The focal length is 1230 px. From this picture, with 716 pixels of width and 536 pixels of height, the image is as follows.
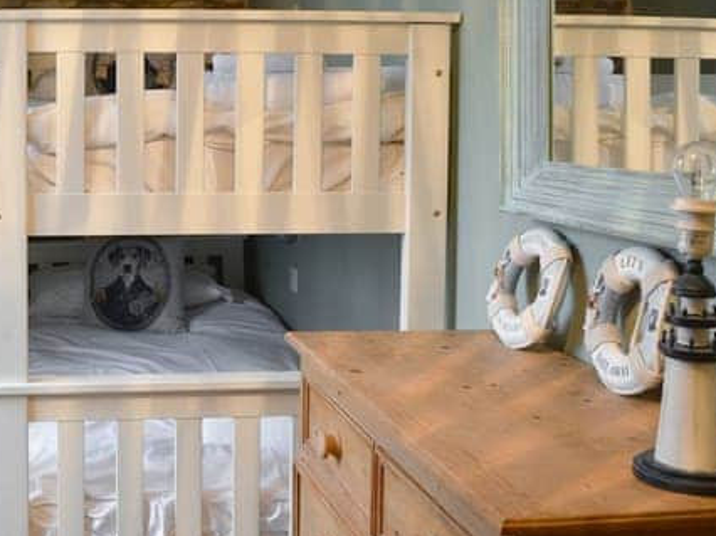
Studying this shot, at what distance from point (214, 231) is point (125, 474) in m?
0.54

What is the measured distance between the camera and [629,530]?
119 centimetres

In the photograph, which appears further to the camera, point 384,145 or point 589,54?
point 384,145

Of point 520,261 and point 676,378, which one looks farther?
point 520,261

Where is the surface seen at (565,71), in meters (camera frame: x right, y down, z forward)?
(0.34, -0.33, 2.05)

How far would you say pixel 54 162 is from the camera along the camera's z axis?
8.02ft

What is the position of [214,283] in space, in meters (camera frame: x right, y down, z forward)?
(-0.55, 0.06, 4.73)

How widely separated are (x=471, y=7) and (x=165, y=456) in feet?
3.98

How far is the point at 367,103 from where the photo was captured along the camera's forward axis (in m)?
2.54

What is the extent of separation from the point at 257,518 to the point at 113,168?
0.79m

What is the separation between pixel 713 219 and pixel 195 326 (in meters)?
3.17

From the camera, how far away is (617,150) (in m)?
1.86

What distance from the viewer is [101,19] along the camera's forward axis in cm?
237

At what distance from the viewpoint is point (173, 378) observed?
2496 mm

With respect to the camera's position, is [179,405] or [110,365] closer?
[179,405]

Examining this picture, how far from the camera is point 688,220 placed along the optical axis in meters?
1.28

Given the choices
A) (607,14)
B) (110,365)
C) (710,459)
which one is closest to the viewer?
(710,459)

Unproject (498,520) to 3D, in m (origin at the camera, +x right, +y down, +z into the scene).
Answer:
(0.13, 0.24, 1.17)

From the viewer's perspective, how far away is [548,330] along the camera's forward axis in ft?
6.65

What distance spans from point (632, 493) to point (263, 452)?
5.35 ft

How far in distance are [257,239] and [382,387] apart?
136 inches

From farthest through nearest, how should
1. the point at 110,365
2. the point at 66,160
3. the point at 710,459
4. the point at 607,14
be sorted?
the point at 110,365, the point at 66,160, the point at 607,14, the point at 710,459

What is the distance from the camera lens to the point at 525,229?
7.49ft
